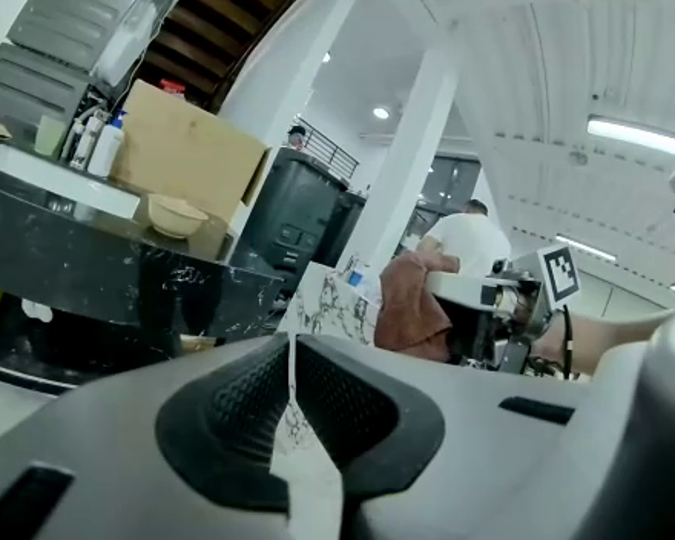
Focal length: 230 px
(1) Quick check: how far is the spot at column 345, row 233 from the spot at column 419, row 299 in m?
Solution: 1.71 m
(2) Distance of the spot at column 261, row 103 from the lens in m?
Solution: 1.09 m
(3) I need to know which is nearer the camera, the spot at column 284, row 195 or the spot at column 433, row 174.
Solution: the spot at column 284, row 195
(4) Please compare the spot at column 419, row 299 and the spot at column 307, row 36 and say which is nearer to the camera.
Solution: the spot at column 419, row 299
(5) Which sits closer to the camera, the spot at column 362, row 260 or the spot at column 345, row 233, in this frame?
Solution: the spot at column 362, row 260
